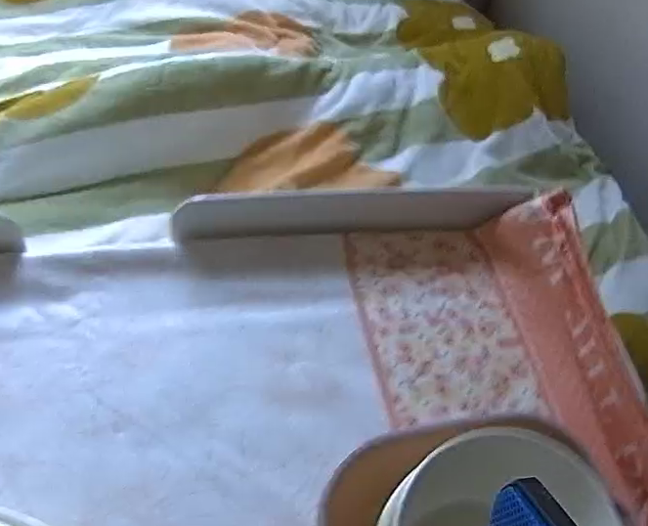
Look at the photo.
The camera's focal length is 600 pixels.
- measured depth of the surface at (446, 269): 43 centimeters.
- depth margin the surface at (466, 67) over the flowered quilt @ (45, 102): 18 centimeters.
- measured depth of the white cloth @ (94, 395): 32 centimeters.
